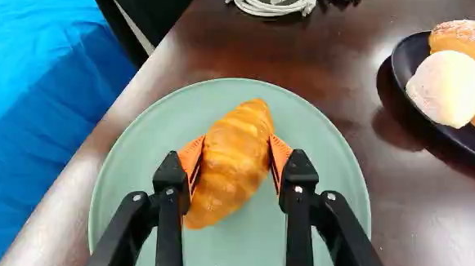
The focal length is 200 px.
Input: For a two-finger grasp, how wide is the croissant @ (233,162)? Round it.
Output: 0.06 m
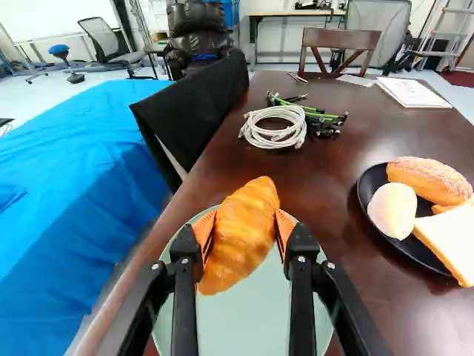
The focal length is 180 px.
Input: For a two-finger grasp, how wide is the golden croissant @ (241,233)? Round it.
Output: 0.06 m
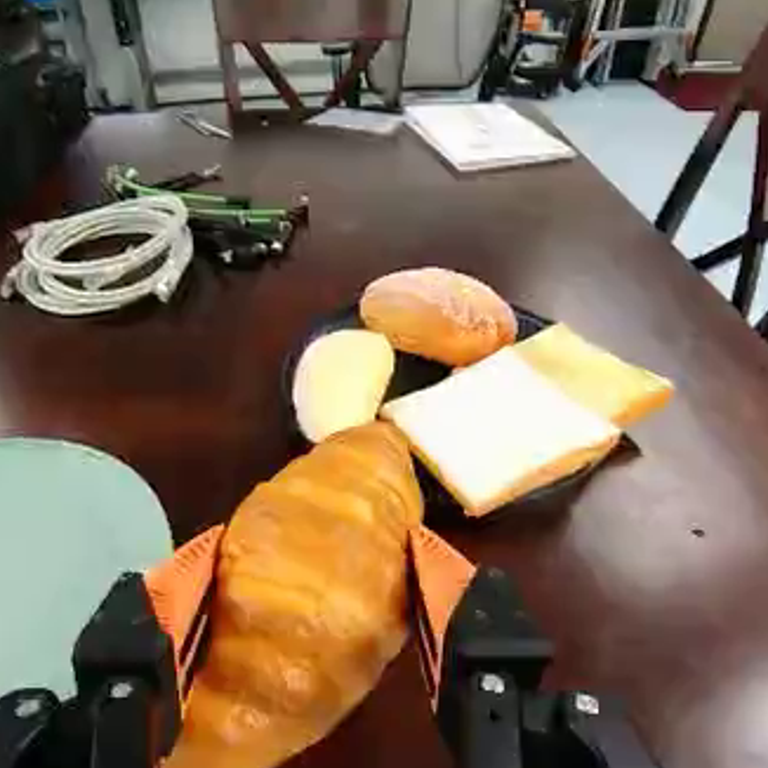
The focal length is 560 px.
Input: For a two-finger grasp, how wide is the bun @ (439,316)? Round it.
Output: 0.07 m
